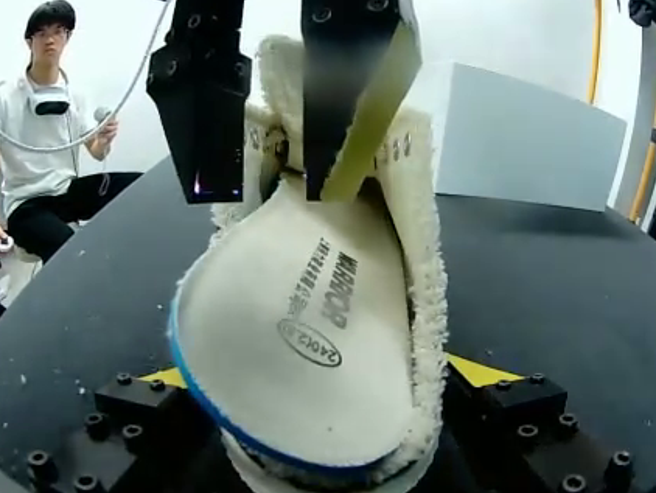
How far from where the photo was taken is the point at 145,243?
0.716 feet

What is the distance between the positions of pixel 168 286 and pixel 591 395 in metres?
0.24

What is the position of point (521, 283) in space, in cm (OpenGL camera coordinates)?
(13.3, -2.6, -19.6)

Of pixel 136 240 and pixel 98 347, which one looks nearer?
pixel 98 347

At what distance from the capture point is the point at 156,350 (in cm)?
13.3

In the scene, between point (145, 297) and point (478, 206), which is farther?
point (478, 206)

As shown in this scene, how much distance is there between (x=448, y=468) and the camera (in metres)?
0.09

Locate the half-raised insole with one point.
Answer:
(300, 327)

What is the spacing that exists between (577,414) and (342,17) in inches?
7.05

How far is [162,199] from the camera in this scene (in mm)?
290

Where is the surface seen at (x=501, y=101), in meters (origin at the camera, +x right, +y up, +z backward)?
(0.178, 0.149, -0.279)

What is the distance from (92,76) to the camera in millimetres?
1144

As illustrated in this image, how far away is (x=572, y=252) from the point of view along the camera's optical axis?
0.779 ft

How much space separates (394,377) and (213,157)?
87 millimetres

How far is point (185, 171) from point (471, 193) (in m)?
0.32

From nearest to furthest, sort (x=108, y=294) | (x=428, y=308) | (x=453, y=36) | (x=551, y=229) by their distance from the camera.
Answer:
1. (x=428, y=308)
2. (x=108, y=294)
3. (x=551, y=229)
4. (x=453, y=36)

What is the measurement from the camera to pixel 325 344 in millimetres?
80

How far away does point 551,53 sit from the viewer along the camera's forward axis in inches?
49.62
